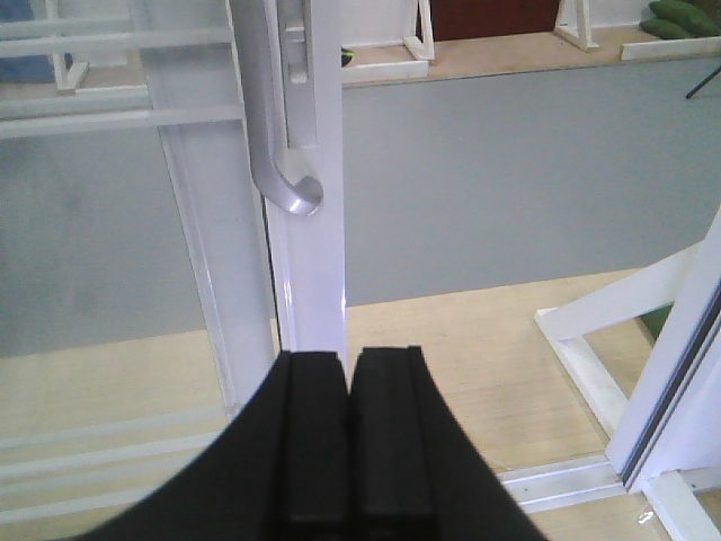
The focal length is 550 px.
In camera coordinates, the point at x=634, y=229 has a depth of 173 cm.
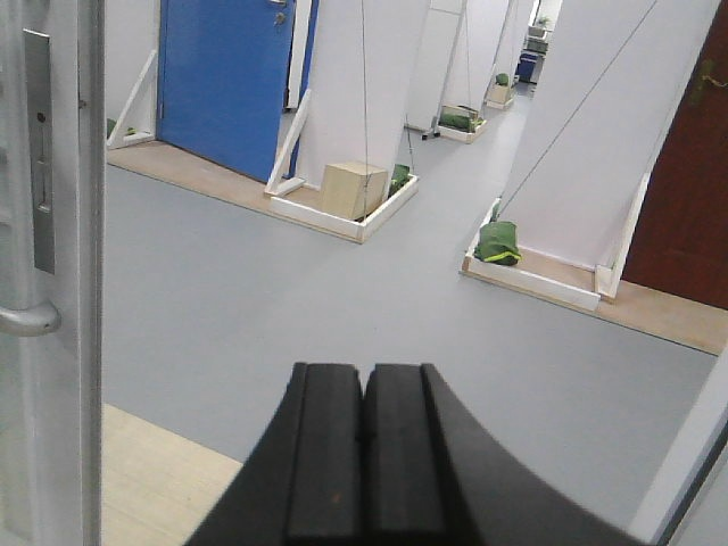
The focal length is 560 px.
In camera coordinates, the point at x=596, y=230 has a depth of 280 cm.
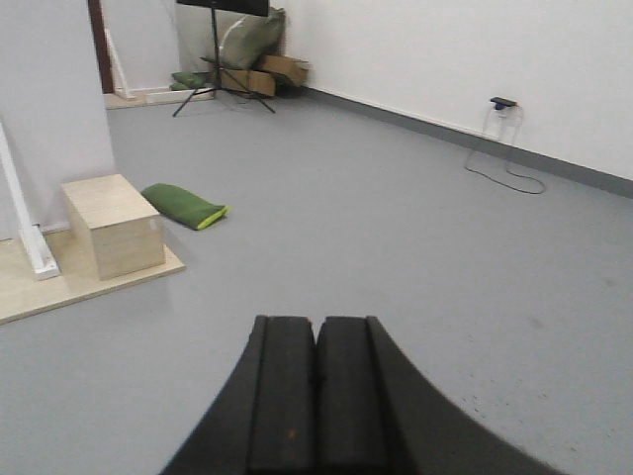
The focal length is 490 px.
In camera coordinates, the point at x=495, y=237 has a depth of 215 cm.
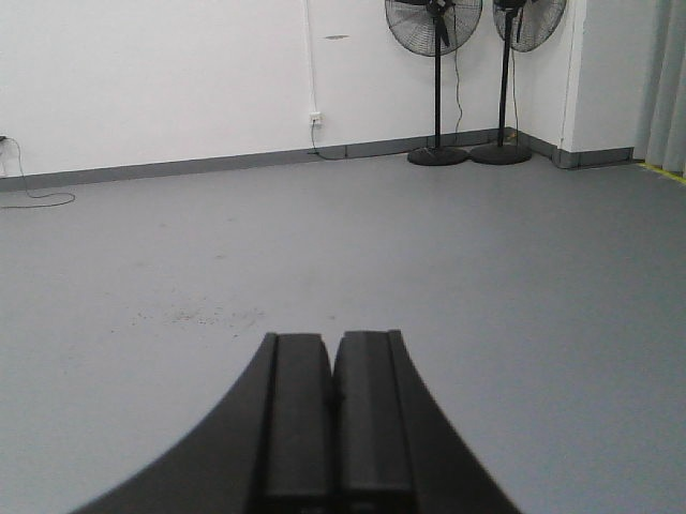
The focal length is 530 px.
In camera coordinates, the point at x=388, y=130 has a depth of 358 cm.
